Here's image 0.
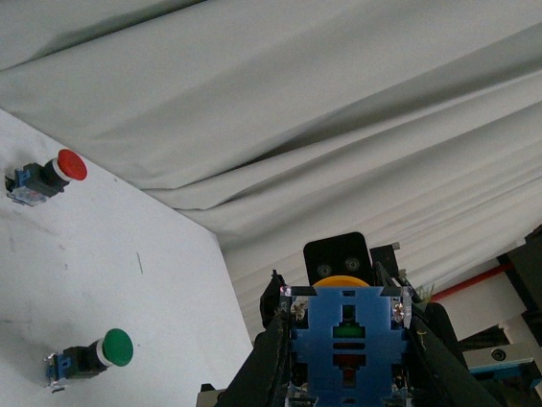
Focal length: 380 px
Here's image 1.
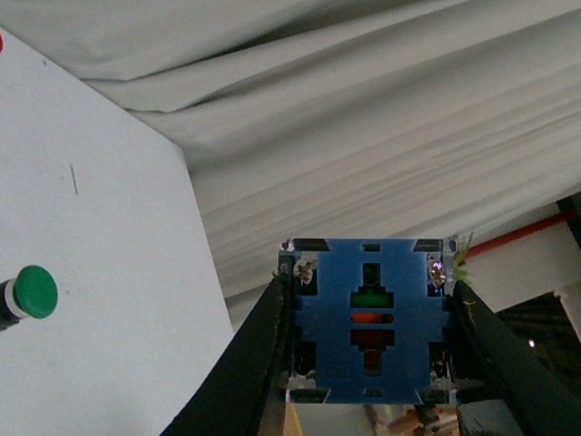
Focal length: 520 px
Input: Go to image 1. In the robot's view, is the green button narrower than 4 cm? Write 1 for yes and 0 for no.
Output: 1
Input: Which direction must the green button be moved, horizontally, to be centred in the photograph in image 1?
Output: Right.
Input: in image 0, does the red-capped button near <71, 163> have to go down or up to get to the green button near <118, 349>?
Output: Down.
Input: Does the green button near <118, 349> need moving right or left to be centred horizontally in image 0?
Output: Right.
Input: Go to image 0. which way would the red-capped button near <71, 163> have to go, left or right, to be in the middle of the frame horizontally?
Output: Right.
